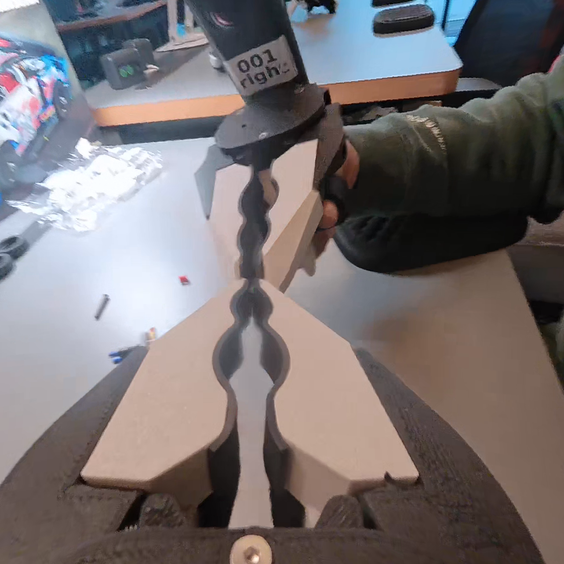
[request] How far from the camera would you say the surface at (459, 395) is in metres? A rough figure will do.
[reply] The depth is 0.25 m.
[request] Which is at a greater distance from the camera, the surface at (360, 465) or the surface at (487, 223)?
[reply] The surface at (487, 223), by depth.
[request] how far away is the surface at (449, 485) from the camera in this shot
Use metres. A rough figure will do.
[reply] About 0.06 m from the camera.
[request] Find the depth of the surface at (340, 135). Use metres. A rough figure will do.
[reply] It's about 0.20 m away.
[request] From the camera's point of view, is the surface at (211, 1) or the surface at (193, 376) farther away?
[reply] Looks like the surface at (211, 1).
